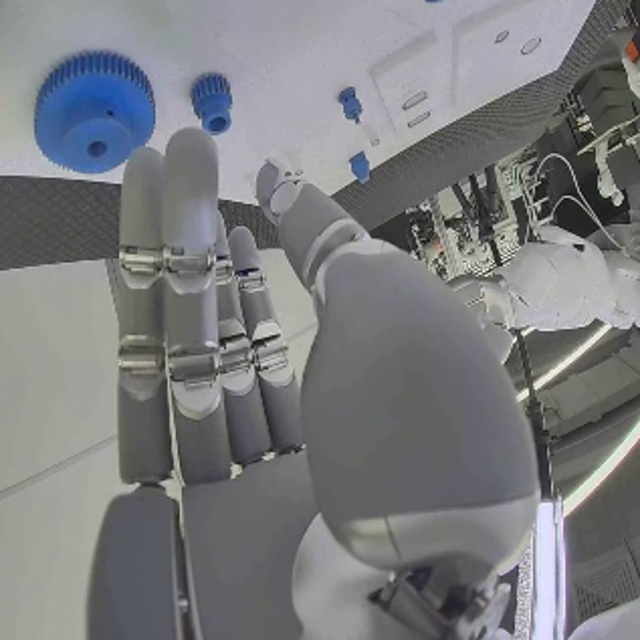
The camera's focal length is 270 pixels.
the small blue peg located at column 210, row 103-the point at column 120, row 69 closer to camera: point at column 120, row 69
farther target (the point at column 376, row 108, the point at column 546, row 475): point at column 546, row 475
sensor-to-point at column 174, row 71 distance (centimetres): 10
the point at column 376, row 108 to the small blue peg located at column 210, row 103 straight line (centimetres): 15
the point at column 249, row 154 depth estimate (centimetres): 20
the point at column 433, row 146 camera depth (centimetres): 34
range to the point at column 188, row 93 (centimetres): 12
